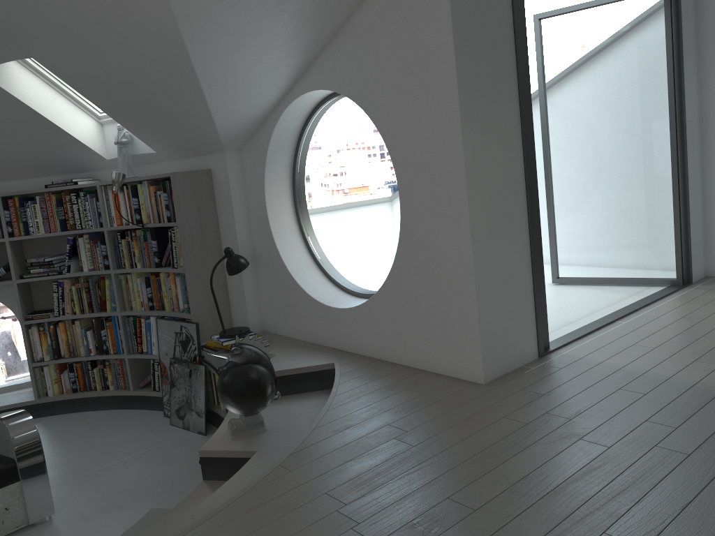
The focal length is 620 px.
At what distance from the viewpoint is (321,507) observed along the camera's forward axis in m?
2.31

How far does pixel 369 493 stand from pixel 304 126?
9.69 feet

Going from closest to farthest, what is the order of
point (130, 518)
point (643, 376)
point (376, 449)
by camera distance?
point (376, 449) → point (643, 376) → point (130, 518)

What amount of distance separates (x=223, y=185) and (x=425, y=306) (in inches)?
84.3

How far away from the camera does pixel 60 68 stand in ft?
14.0

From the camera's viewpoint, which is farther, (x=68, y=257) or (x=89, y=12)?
(x=68, y=257)

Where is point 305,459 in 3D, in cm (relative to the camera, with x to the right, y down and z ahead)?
(-23, 92, 271)

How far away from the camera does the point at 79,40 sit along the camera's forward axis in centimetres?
372

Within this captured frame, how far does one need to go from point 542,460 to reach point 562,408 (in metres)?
0.53

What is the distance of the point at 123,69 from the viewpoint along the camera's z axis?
3.92 meters

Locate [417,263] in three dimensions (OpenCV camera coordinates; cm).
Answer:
(35, 8, 359)

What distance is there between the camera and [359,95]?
12.2 feet

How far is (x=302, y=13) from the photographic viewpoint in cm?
346

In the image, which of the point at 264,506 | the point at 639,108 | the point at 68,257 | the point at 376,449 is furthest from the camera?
the point at 639,108

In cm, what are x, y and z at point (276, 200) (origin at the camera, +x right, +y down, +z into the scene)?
(-63, -38, 480)

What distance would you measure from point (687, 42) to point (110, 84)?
173 inches

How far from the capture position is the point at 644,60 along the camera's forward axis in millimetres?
24265

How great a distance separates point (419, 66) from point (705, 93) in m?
3.04

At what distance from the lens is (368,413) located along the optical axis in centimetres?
314

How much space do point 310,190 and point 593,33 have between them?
18542 mm

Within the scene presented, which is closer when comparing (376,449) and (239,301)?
(376,449)

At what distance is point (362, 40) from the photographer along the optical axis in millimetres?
3624

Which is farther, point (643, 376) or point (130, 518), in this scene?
point (130, 518)
